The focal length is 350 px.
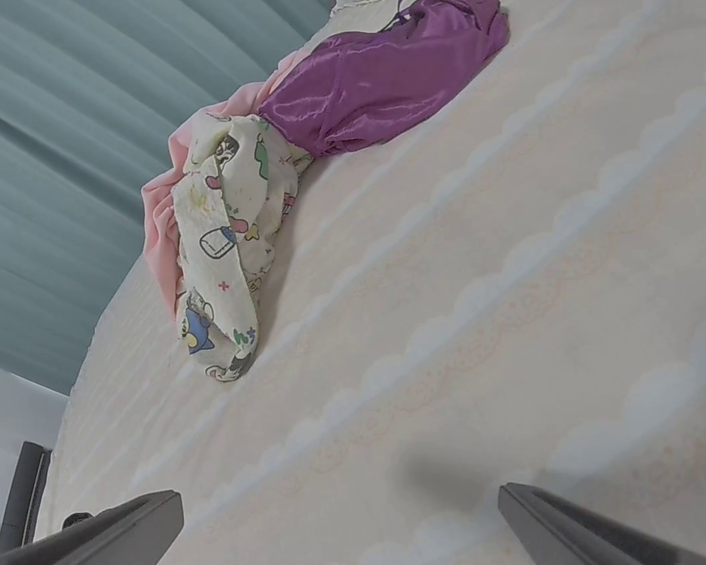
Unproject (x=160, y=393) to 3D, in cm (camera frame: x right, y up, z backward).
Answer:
(-22.3, -12.6, -35.3)

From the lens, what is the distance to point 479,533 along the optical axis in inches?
3.72

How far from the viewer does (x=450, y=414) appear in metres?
0.13

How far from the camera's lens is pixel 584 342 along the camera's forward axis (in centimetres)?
10.7

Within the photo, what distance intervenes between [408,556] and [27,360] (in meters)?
2.88

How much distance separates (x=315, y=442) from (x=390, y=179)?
18.2cm

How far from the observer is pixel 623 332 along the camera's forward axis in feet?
0.32

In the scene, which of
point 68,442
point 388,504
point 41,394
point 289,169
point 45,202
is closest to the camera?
point 388,504

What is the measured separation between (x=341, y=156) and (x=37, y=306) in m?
2.30

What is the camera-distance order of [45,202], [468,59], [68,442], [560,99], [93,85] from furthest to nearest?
1. [45,202]
2. [93,85]
3. [68,442]
4. [468,59]
5. [560,99]

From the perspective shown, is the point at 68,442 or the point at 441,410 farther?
the point at 68,442

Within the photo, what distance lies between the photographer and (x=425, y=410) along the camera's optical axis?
13.6 centimetres

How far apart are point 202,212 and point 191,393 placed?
0.547 feet

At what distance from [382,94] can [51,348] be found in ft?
8.61

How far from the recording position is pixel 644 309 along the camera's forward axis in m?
0.10

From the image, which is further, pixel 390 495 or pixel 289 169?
pixel 289 169

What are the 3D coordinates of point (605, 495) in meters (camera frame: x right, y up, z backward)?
(0.076, -0.060, -0.077)

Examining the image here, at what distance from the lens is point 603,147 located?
0.14 m

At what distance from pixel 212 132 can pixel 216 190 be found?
56mm

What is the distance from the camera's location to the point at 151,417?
341mm

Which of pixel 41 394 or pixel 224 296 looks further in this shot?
pixel 41 394

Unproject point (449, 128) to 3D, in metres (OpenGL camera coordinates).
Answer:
(0.067, 0.107, -0.230)

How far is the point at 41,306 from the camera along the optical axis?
1.62 meters
